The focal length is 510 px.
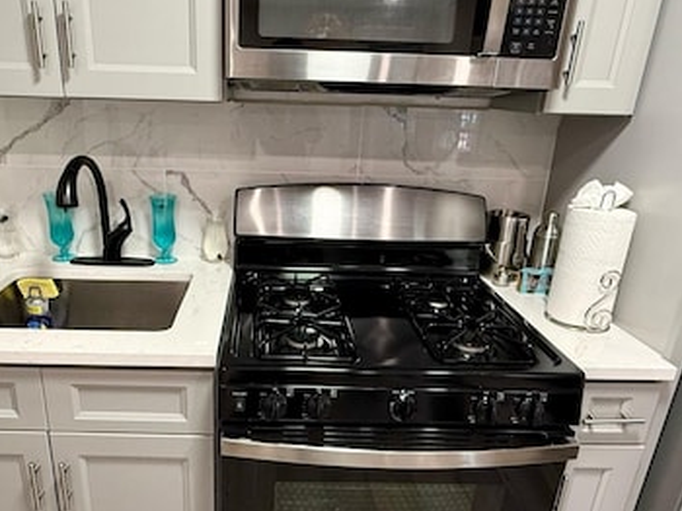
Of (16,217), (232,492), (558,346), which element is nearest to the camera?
(232,492)

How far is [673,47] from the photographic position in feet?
4.28

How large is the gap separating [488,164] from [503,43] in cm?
55

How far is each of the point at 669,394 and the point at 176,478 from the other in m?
1.20

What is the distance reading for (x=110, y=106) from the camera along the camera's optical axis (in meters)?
1.52

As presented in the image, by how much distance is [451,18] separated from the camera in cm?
123

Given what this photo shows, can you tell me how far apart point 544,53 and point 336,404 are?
0.94m

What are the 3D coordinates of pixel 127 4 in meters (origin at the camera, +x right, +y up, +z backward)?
(-0.51, 0.59, -1.17)

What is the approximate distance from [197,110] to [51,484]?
3.70 ft

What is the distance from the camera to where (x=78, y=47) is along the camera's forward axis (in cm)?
117

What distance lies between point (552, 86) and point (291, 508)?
117 centimetres

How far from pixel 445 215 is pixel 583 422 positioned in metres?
0.69

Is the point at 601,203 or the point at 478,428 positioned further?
the point at 601,203

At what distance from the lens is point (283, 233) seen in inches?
62.1

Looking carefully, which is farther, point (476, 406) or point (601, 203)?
point (601, 203)

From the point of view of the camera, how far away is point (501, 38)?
49.2 inches

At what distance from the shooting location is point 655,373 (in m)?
1.25

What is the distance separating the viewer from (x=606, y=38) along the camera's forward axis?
4.38 feet

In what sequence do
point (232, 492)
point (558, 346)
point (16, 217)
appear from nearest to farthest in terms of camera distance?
point (232, 492) < point (558, 346) < point (16, 217)

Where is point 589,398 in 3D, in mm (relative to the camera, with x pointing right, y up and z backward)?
(567, -337, -1279)

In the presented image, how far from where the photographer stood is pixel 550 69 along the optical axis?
1.29 metres

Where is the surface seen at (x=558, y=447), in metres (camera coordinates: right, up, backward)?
(0.46, -0.42, -1.19)

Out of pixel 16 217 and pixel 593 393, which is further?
pixel 16 217
